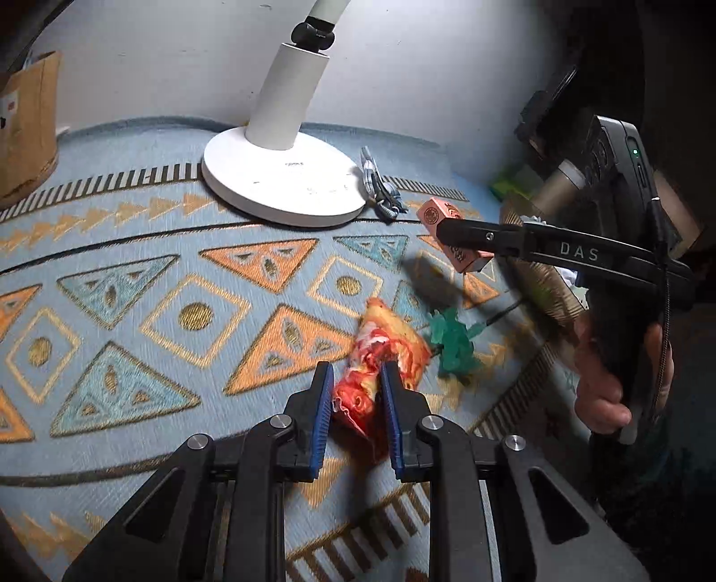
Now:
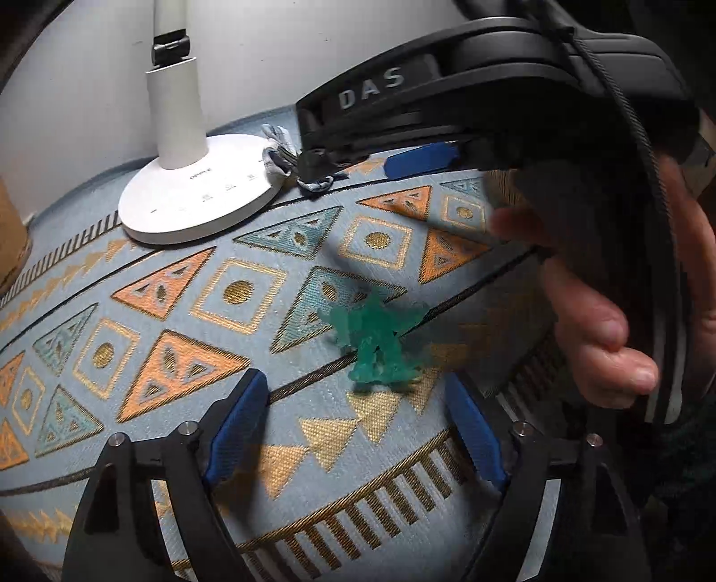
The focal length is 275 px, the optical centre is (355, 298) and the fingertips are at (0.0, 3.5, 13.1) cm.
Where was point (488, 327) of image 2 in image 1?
[501, 348]
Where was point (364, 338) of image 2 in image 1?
[449, 338]
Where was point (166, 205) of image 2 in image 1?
[268, 181]
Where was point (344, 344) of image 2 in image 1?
[435, 340]
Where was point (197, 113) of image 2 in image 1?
[307, 106]
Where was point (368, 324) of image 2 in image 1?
[450, 329]
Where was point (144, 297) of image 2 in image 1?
[249, 265]
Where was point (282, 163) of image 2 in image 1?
[375, 187]
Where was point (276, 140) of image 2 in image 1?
[373, 164]
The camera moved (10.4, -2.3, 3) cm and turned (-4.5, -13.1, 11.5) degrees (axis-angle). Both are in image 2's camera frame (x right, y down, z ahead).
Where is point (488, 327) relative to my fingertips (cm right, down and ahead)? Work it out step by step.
In image 1: (501, 348)
Lens distortion: too large to triangulate
Estimated depth ≈ 16.3 cm
Right of the camera ≈ 8.7 cm
Down from the camera ≈ 1.9 cm
Offset = (right, down, depth) − fingertips = (8.7, 1.9, 16.3) − (0.0, 3.5, 13.1) = (8.7, -1.6, 3.2) cm
Would closing now pinch that exact spot? no
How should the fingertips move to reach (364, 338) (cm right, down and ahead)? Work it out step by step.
In image 1: (449, 338)
Lens distortion: small
Without the rotation = (449, 338) rotated by (4.5, 13.1, -11.5) degrees = (530, 291)
Parallax in x = 530 − 364 = 166 px
Pixels from centre = 530 − 355 = 175 px
Depth = (focal length × move right − pixels from centre × move ahead) ÷ parallax = (275 × 10.4 − 175 × 3) ÷ 166 = (2860 − 525) ÷ 166 = 2335 ÷ 166 = 14.1 cm
Right of the camera = (x − centre x) × depth ÷ focal length = (364 − 355) × 14.1 ÷ 275 = 0.5 cm
Down from the camera = (y − centre y) × depth ÷ focal length = (338 − 298) × 14.1 ÷ 275 = 2.1 cm
Offset = (right, down, depth) − fingertips = (0.5, 2.1, 14.1) − (0.0, 3.5, 13.1) = (0.5, -1.4, 1.0) cm
Would closing now pinch that exact spot? maybe
